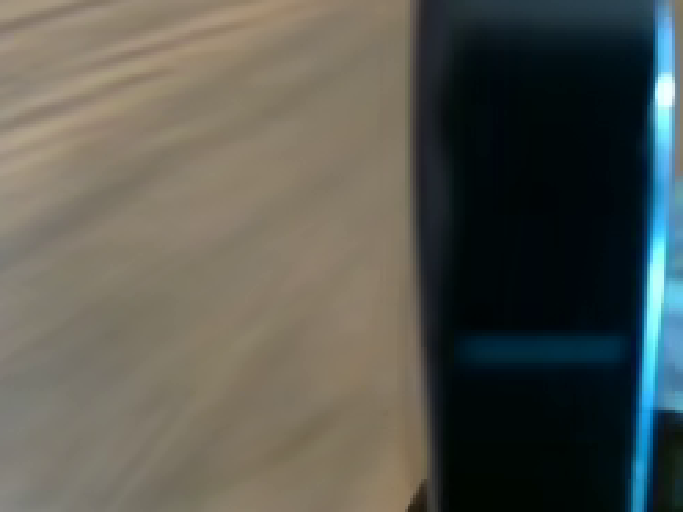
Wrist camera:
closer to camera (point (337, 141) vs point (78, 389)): point (78, 389)
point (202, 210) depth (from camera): 400mm
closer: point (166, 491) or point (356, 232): point (166, 491)
